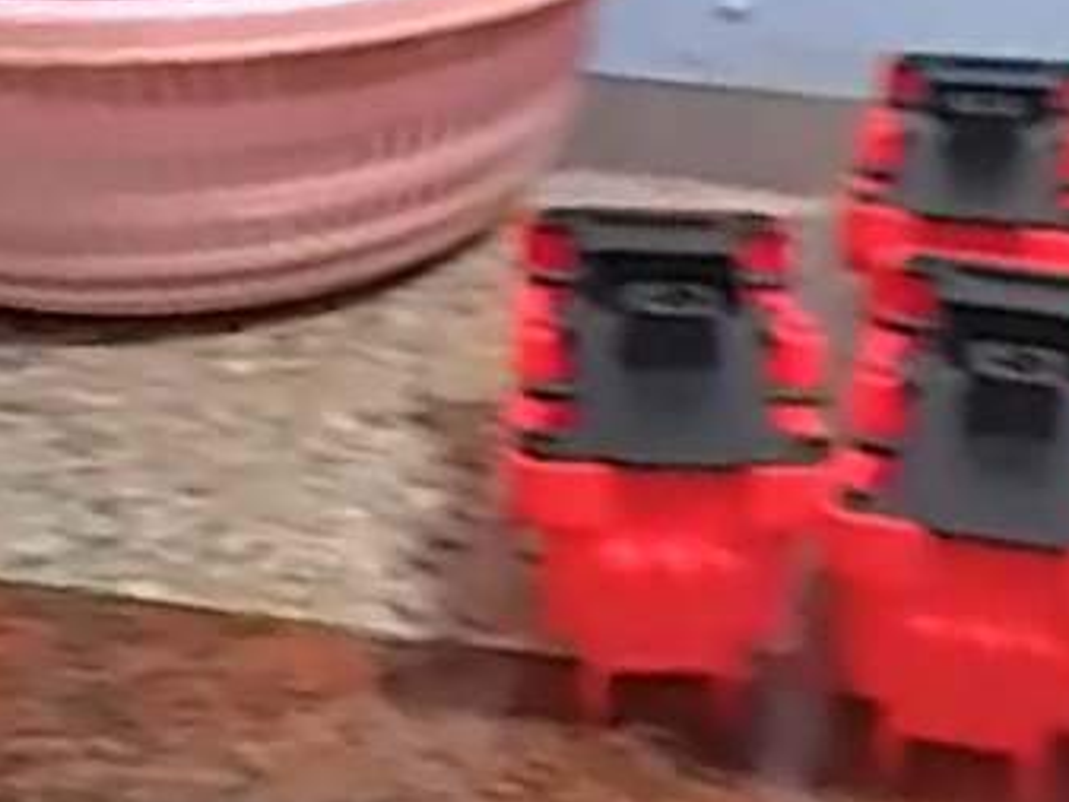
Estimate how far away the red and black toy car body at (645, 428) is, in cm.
53.1
